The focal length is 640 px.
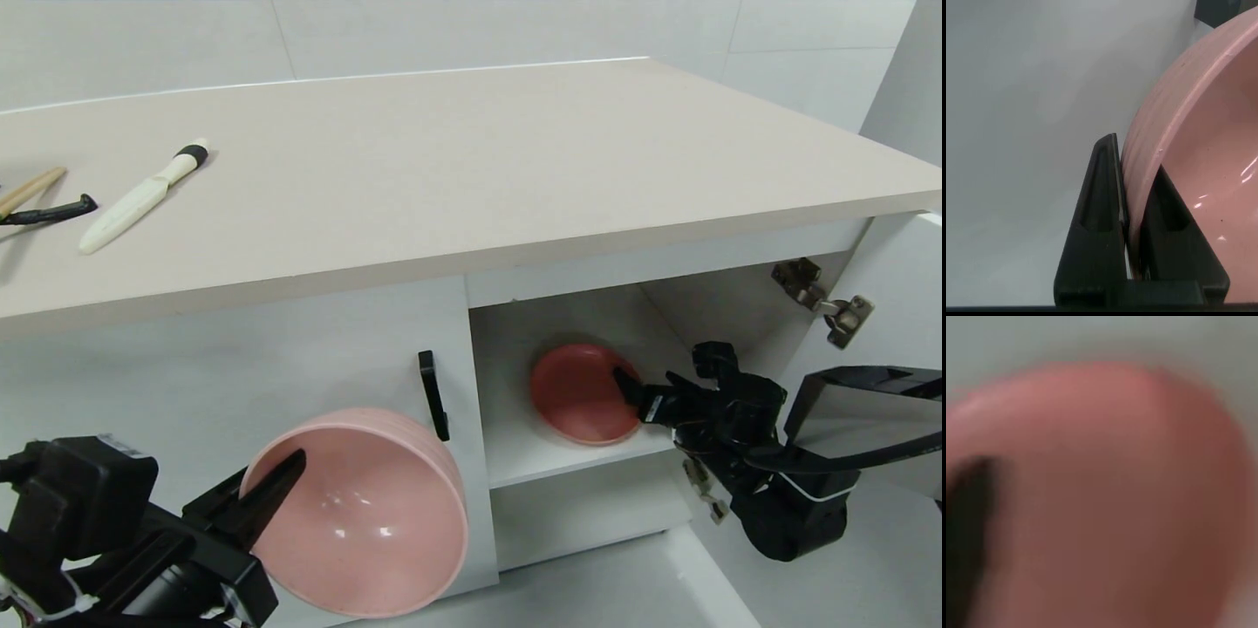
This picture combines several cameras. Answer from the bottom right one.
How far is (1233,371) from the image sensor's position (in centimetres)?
22.4

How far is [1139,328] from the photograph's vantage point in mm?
266

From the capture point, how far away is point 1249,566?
165 mm

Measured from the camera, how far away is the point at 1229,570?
0.166 meters

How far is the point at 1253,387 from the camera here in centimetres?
21.5

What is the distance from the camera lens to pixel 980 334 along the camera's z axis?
0.316m

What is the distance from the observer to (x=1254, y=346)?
0.228 m
